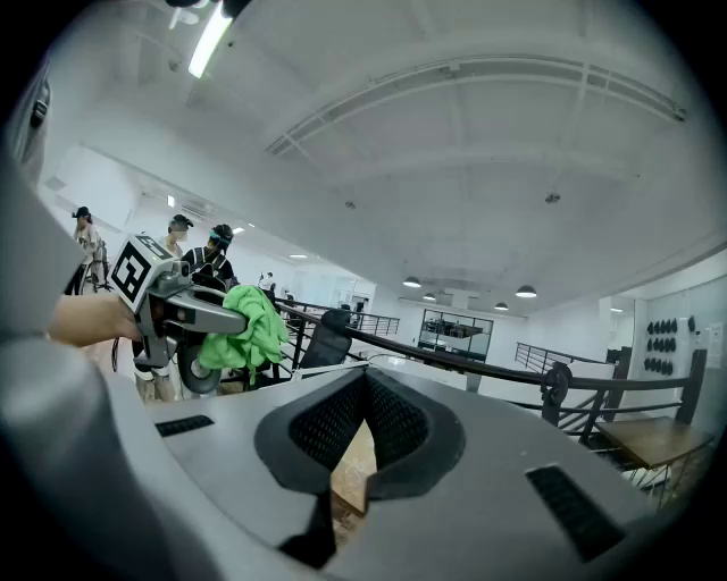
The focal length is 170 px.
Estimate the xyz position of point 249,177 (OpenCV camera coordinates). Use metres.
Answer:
(-2.117, -1.984, 2.491)

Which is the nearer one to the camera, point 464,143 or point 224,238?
point 224,238

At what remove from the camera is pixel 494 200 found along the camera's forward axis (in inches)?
104.23

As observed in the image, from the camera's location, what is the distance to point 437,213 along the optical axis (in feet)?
11.949

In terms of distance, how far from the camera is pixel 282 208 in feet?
10.413

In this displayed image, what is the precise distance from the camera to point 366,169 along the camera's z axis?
9.447ft

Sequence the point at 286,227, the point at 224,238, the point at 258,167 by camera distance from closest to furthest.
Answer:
1. the point at 224,238
2. the point at 258,167
3. the point at 286,227

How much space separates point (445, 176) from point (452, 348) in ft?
23.073

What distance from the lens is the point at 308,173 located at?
3.168m

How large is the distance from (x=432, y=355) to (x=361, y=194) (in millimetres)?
3691

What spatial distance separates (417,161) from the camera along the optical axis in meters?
2.426

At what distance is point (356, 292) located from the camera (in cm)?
679.2

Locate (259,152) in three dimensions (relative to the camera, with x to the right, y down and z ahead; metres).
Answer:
(-1.917, -2.426, 2.369)

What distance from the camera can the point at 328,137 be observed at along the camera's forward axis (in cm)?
227.0

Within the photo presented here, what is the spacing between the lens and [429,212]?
368.3cm

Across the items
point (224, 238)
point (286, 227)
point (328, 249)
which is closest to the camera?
point (224, 238)

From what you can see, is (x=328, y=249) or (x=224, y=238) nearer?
(x=224, y=238)

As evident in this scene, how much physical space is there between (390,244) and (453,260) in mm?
2255

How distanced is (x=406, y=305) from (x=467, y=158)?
632.1cm

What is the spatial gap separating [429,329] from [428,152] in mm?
6719

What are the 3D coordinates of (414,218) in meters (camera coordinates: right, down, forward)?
(1.233, -1.696, 4.077)

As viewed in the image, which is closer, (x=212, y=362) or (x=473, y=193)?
(x=212, y=362)

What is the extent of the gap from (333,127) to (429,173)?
69.45 inches
